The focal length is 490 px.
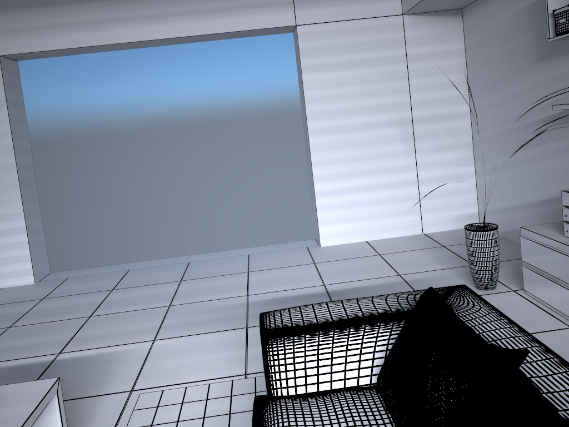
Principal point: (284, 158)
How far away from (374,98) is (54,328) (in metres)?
3.44

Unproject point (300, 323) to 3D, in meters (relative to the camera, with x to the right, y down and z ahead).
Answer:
(0.06, 0.62, 1.86)

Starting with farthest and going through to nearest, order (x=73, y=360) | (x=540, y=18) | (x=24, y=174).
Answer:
(x=24, y=174), (x=540, y=18), (x=73, y=360)

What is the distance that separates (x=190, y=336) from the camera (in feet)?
10.4

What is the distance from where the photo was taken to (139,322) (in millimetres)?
3510

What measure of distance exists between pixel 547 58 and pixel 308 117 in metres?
2.14

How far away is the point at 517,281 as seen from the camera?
11.4ft

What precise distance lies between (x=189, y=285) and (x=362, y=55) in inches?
107

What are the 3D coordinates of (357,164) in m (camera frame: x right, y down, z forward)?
(0.73, 0.05, 4.93)

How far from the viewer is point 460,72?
4.94 m

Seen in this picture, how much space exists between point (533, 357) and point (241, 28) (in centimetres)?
398

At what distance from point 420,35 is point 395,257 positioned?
2.20m

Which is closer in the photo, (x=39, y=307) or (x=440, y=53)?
(x=39, y=307)

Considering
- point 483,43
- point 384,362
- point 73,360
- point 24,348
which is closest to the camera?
point 384,362

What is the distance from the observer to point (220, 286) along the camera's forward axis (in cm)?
410

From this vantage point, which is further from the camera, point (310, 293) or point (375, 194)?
point (375, 194)

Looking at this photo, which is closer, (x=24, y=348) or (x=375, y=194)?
(x=24, y=348)

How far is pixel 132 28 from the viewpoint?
4693 millimetres

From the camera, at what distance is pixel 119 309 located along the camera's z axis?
382 cm

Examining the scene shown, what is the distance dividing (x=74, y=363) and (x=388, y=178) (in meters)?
3.24

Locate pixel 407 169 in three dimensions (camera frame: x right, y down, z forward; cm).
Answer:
(125, 10, 497)

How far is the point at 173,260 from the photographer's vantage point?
16.8 feet

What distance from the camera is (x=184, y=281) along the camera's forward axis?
14.3ft
